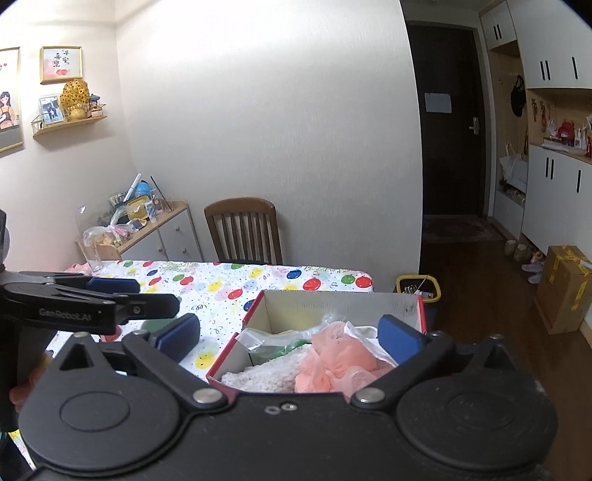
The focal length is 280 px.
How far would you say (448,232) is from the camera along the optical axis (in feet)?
7.429

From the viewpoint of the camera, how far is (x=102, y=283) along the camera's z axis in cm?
20.3

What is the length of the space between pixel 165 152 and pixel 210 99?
1.320 feet

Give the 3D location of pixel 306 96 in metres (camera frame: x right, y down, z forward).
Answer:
(0.068, -0.696, 1.088)

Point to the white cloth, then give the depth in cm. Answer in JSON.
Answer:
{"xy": [266, 370], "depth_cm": 34.5}

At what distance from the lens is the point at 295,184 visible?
1.297m

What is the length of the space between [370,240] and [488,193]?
194.0cm

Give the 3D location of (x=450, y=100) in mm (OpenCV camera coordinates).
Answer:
(1551, -1480, 2048)

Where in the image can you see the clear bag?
[266,339]

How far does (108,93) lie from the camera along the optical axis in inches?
44.41

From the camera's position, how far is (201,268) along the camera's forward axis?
2.623 ft

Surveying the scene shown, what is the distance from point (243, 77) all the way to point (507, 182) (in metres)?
2.456

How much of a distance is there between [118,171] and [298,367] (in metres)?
1.525

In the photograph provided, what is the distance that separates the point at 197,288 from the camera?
2.296ft

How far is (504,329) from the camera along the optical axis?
1.157 metres

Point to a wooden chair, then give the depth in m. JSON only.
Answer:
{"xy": [242, 229], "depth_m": 1.446}

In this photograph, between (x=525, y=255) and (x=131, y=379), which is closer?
(x=131, y=379)

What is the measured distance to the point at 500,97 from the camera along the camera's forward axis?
5.676 ft

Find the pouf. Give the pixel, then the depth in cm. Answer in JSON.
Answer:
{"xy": [336, 359], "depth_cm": 27.0}

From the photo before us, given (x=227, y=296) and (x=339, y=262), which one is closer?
(x=227, y=296)

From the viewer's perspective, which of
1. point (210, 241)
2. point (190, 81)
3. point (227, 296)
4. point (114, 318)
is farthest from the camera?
point (210, 241)
